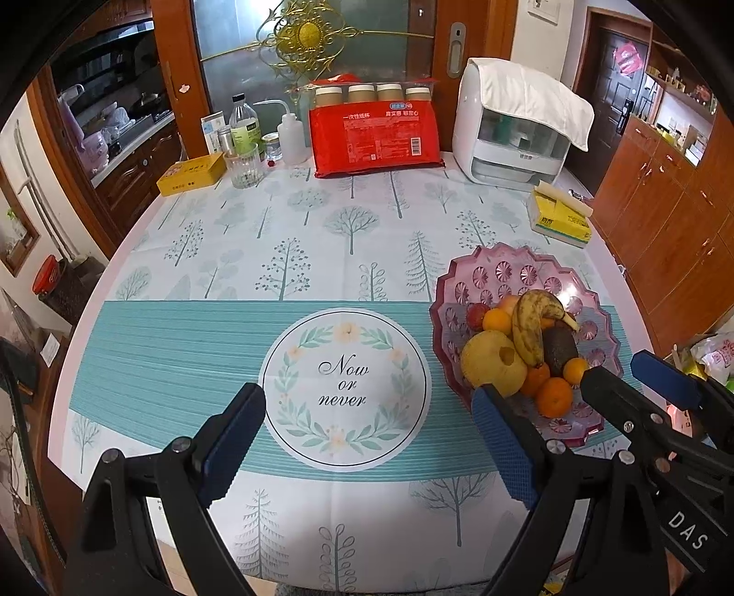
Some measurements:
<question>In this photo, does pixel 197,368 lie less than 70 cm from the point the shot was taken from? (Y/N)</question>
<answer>Y</answer>
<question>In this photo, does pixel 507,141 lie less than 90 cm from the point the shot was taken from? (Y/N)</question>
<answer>Y</answer>
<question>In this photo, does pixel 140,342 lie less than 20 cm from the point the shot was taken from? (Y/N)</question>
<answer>N</answer>
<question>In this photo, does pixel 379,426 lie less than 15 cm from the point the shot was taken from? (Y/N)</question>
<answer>N</answer>
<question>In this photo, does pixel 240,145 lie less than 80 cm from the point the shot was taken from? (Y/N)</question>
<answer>Y</answer>
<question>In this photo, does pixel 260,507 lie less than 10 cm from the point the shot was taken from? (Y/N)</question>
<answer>N</answer>
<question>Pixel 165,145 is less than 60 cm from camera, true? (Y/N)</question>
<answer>N</answer>
